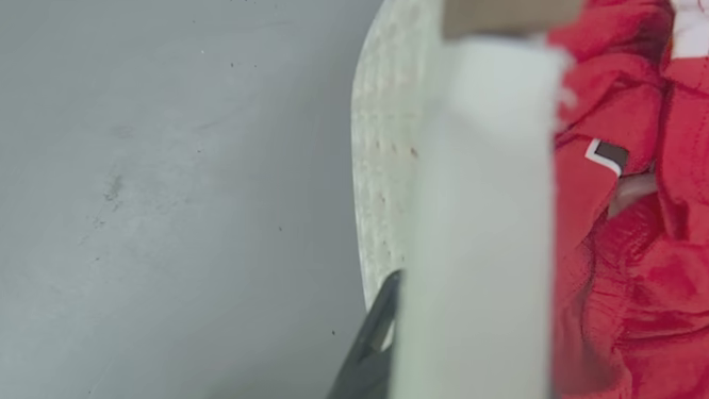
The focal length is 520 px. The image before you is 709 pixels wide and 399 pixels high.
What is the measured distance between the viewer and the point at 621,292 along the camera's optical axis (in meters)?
0.21

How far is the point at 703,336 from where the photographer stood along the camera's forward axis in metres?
0.20

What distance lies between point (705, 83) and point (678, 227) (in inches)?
2.26

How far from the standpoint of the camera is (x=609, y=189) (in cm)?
20.1

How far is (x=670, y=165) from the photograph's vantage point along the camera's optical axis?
192 millimetres

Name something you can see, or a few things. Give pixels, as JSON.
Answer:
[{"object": "white side handle", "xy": [476, 203]}]

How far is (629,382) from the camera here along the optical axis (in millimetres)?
211

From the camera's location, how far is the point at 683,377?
208mm

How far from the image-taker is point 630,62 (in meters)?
0.20

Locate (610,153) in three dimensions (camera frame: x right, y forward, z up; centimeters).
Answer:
(10.4, 20.2, 2.0)

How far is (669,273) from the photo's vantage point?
0.20m

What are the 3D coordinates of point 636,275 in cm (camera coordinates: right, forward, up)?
(11.9, 20.4, -3.1)

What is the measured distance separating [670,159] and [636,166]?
0.051ft
